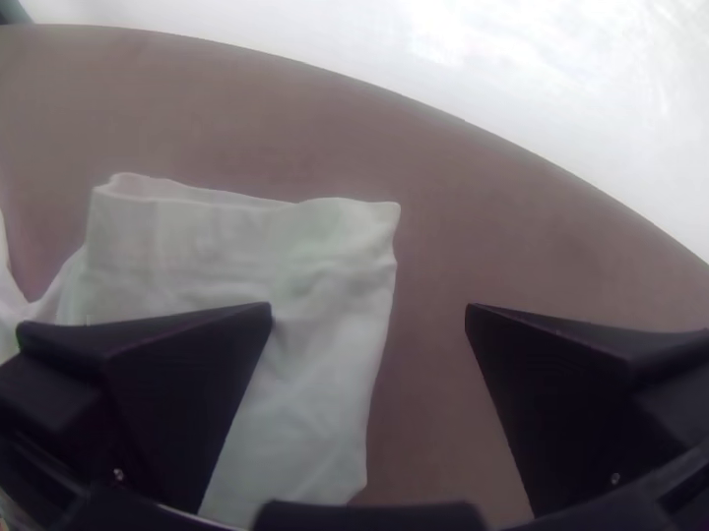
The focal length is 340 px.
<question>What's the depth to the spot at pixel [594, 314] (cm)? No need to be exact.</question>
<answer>13 centimeters</answer>
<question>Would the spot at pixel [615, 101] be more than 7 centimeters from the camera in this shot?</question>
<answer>yes</answer>
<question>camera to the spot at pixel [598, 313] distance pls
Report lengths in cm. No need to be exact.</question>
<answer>13 centimeters</answer>
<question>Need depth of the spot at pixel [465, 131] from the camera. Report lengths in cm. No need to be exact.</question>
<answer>14 centimeters</answer>
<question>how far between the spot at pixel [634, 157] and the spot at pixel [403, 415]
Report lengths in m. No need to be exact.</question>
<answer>0.19 meters</answer>
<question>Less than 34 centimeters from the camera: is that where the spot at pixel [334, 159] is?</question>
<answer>yes</answer>
